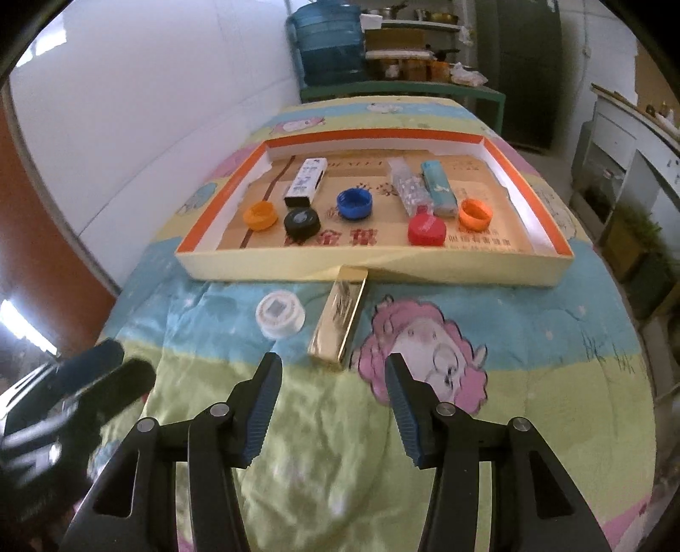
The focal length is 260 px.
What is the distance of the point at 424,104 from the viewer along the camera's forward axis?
0.49 meters

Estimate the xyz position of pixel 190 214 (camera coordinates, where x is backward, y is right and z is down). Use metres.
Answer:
(-0.274, -0.176, -0.092)

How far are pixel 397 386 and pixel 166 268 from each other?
23.1 cm

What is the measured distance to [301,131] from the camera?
40.6cm

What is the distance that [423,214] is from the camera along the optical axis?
19.1cm

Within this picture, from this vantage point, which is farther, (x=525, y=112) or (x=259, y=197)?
(x=525, y=112)

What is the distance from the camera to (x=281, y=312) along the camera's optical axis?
0.15 metres

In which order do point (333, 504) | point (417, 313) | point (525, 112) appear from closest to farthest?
point (333, 504), point (417, 313), point (525, 112)

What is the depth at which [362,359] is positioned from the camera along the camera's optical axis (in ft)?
0.46

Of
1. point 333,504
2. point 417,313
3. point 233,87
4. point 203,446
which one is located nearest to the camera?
point 203,446

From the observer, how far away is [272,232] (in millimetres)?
221

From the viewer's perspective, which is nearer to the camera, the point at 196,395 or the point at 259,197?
the point at 196,395

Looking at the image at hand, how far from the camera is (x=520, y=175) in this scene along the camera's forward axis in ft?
0.62

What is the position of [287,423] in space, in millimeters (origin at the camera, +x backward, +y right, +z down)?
(-124, -25, 70)

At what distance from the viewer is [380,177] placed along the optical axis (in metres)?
0.25

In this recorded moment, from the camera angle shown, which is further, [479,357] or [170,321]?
[170,321]

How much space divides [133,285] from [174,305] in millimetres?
84

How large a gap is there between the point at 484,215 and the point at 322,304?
15.4 cm

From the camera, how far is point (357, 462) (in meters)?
0.11

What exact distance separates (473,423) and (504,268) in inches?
4.55

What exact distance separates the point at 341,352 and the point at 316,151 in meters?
0.29

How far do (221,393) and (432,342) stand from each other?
0.419ft

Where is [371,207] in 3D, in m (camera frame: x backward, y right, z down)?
(-0.211, 0.030, -0.070)
